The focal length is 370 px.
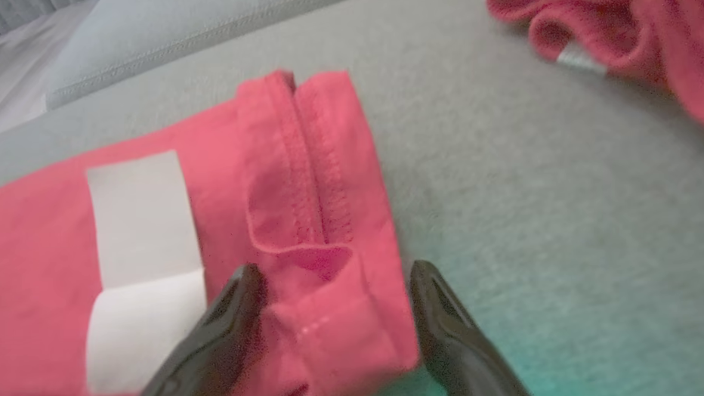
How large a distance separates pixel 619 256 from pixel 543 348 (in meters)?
0.035

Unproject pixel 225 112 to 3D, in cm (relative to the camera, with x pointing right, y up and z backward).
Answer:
(-5.2, 3.4, -15.4)

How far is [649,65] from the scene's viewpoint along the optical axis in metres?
0.129

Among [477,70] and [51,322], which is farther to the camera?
[477,70]

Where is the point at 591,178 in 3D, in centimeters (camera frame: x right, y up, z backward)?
(7.3, 0.6, -11.9)

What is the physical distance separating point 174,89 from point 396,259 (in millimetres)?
204

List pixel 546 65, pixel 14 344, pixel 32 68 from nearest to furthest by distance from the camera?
pixel 14 344
pixel 546 65
pixel 32 68

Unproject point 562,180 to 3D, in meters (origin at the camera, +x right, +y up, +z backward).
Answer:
(0.065, 0.005, -0.120)

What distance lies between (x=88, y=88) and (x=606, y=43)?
531 mm

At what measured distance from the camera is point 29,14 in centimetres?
296.0

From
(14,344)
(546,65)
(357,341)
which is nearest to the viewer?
(357,341)

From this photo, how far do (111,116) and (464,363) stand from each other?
24.9cm

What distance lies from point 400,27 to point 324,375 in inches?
8.09

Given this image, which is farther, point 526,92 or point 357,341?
point 526,92

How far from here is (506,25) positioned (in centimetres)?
19.9

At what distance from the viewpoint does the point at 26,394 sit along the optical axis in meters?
0.083

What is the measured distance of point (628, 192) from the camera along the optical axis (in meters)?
0.113

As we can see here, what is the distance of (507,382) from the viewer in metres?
0.066

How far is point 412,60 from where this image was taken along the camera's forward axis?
0.191 meters

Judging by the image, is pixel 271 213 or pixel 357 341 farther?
pixel 271 213

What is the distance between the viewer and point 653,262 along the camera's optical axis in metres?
0.097

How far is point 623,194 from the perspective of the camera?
11.3 centimetres

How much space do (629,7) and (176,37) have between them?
0.474m
